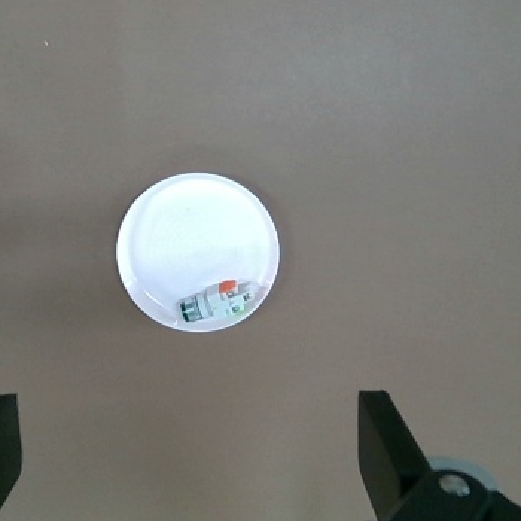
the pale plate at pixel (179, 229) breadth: 18.5 cm
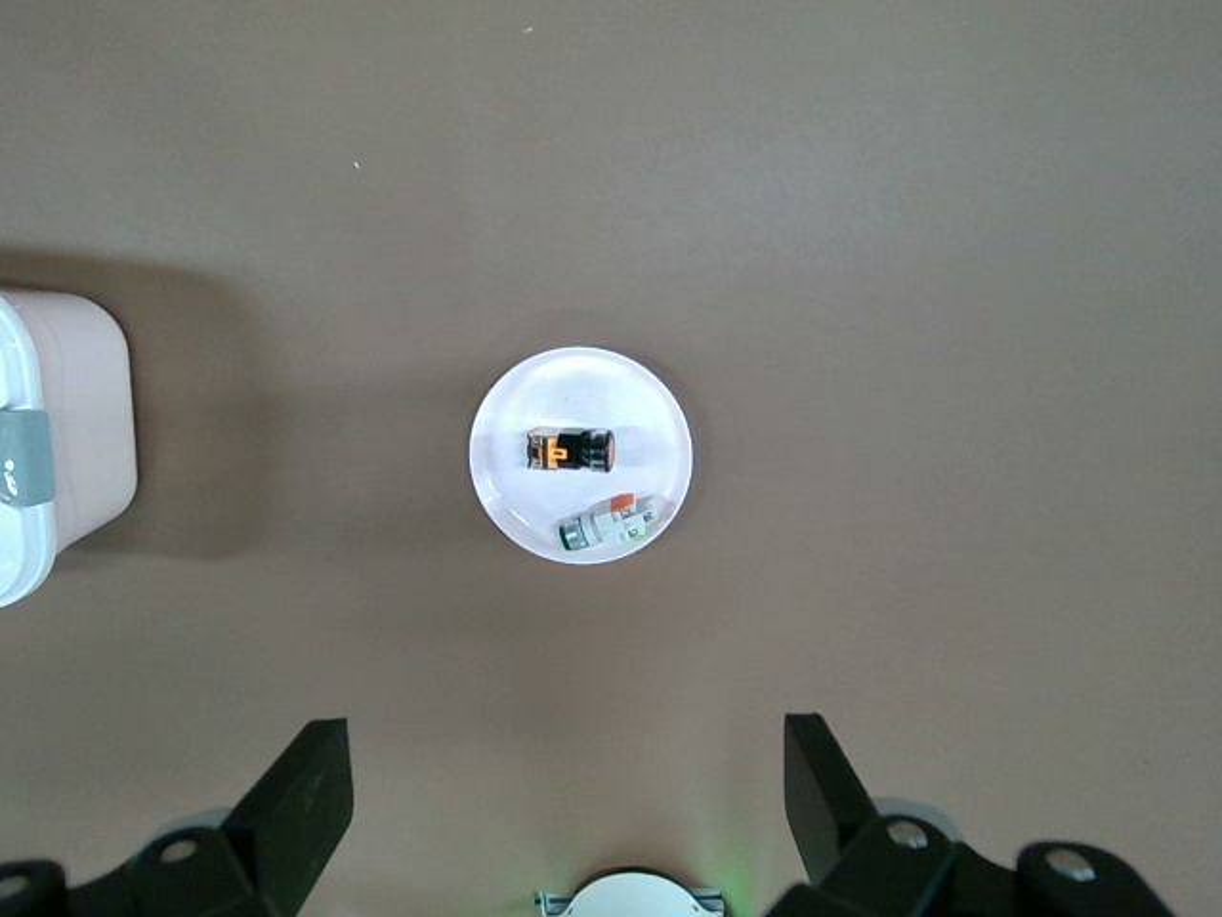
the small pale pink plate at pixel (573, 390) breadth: 18.7 cm
